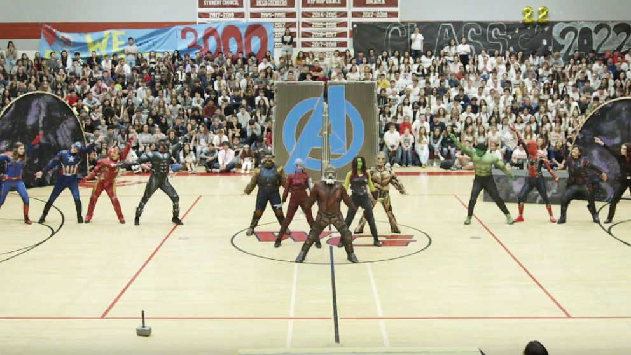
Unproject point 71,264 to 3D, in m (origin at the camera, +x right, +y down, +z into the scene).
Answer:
(-4.43, 1.59, 13.19)

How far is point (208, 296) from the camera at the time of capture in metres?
11.4

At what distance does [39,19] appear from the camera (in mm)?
32594

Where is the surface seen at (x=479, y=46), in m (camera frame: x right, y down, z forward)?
(6.71, -5.36, 29.61)

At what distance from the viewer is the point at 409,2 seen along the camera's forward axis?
32.4 metres

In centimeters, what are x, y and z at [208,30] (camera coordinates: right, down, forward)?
(-439, -603, 2975)

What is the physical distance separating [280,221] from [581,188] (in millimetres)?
6738

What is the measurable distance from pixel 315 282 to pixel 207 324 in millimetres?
2419

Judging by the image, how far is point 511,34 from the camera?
2944 centimetres

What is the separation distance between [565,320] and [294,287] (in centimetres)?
419

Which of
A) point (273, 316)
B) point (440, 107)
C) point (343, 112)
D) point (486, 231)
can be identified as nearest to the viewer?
point (273, 316)

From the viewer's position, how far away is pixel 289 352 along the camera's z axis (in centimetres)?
732

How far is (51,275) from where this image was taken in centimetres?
1255

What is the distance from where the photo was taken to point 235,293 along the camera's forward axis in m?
11.6

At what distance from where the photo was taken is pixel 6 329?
9.98 metres

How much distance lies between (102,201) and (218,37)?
489 inches

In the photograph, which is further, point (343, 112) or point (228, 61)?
point (228, 61)

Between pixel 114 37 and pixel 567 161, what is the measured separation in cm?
2006

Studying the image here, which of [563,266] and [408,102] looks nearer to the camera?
[563,266]

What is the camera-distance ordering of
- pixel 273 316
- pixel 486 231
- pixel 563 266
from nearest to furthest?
pixel 273 316
pixel 563 266
pixel 486 231

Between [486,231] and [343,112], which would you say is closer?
[486,231]

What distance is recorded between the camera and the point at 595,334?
9.82m

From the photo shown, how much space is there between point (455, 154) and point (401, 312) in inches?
589
